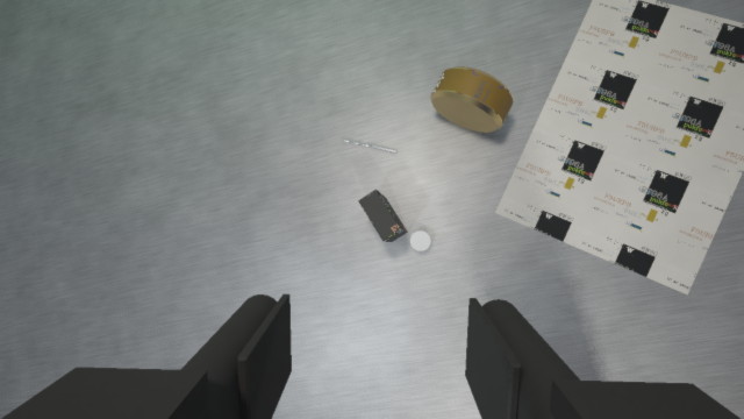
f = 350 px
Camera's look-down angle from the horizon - 77°
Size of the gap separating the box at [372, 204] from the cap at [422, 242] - 7 millimetres
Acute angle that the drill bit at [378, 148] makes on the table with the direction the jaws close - 15°
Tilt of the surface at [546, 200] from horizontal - 0°
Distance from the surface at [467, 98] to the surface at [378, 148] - 133 millimetres
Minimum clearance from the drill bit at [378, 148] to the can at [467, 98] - 66 millimetres
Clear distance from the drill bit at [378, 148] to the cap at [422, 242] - 102 millimetres
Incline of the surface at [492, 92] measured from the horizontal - 28°
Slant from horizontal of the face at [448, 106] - 90°
